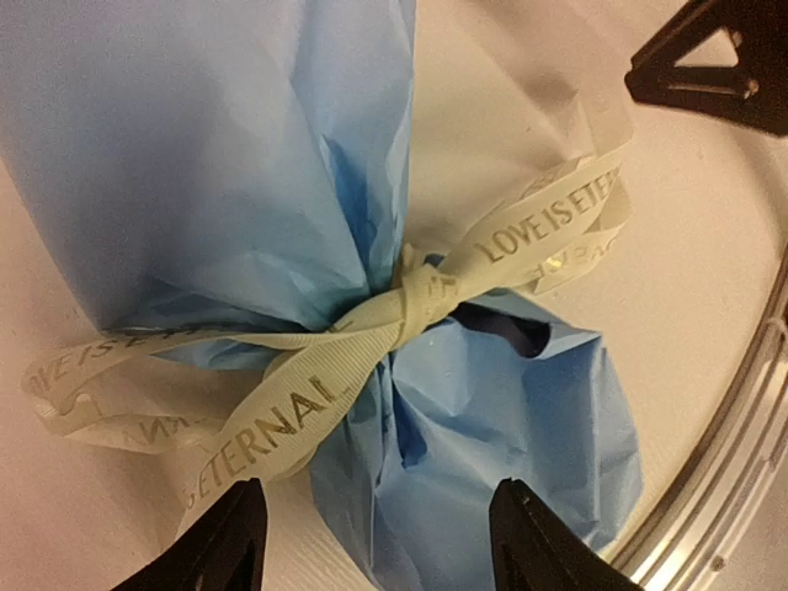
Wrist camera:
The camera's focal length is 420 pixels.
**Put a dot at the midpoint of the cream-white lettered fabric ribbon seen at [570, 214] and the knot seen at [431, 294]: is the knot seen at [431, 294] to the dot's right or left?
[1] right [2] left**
[2] left

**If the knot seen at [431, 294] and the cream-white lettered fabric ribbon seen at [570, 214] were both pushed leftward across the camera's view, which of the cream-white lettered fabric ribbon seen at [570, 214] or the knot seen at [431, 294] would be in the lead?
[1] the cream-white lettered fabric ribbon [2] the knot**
[2] the knot

